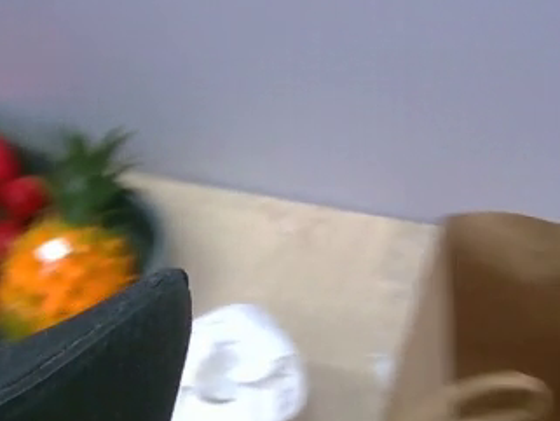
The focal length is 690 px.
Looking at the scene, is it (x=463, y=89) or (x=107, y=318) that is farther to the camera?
(x=463, y=89)

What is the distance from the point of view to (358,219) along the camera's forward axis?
669 millimetres

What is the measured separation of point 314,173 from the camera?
0.646 meters

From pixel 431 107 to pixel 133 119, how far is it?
0.279m

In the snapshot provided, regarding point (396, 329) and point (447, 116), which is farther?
point (396, 329)

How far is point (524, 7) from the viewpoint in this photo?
0.434 metres

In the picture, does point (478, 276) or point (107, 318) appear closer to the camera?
point (107, 318)

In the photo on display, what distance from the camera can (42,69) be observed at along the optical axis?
0.628 meters

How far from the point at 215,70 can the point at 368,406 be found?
0.304 m

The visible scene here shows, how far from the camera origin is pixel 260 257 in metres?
0.654

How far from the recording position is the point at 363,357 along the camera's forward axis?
59.5 cm

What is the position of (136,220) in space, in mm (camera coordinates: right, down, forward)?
(-119, 9, 609)

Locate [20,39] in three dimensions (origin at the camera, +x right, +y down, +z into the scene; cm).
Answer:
(-21.3, -14.2, 60.5)

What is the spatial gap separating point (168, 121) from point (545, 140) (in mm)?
332

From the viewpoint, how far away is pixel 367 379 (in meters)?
0.584

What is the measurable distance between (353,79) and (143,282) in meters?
0.423

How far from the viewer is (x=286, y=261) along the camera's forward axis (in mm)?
651

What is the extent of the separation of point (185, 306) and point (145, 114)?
511 mm

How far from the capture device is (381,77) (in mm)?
523

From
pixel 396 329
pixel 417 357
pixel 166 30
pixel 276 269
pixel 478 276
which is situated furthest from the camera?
pixel 276 269

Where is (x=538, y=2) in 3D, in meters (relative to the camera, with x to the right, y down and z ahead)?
(0.168, -0.136, 0.426)

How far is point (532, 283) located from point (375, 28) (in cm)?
23.5

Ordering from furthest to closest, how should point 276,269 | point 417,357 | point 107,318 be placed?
1. point 276,269
2. point 417,357
3. point 107,318
